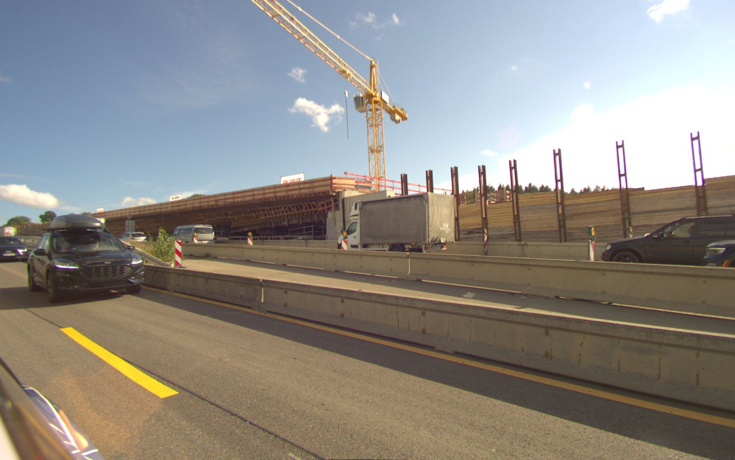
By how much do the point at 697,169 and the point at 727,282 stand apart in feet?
53.2

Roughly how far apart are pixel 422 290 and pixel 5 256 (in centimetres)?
2487

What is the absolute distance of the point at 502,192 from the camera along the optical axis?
1653 inches

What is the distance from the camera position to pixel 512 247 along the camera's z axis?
1983cm

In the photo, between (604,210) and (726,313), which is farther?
(604,210)

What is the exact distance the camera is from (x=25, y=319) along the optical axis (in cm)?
701

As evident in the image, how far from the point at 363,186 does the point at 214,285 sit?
89.6 feet

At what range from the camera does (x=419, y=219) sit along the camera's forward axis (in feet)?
62.1

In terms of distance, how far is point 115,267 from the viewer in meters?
9.36

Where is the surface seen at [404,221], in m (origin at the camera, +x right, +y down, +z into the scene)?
(2.17, -0.36, 19.65)

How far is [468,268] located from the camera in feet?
32.4

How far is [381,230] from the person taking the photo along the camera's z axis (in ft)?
68.3

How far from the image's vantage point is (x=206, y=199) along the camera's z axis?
45959 millimetres

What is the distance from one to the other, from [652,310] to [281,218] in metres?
37.2

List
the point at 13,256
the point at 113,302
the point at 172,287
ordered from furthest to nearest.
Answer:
the point at 13,256 → the point at 172,287 → the point at 113,302

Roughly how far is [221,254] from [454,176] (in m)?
15.9

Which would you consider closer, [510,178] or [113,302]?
[113,302]

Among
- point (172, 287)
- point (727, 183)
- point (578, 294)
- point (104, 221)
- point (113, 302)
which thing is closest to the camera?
point (578, 294)

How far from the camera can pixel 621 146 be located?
793 inches

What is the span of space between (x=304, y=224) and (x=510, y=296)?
34151mm

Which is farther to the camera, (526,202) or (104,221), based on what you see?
(104,221)

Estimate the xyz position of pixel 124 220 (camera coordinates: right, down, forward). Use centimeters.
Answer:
(-3887, -131, 6256)

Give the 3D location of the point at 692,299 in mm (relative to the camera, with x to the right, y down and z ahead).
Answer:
(5534, 1155, 6394)
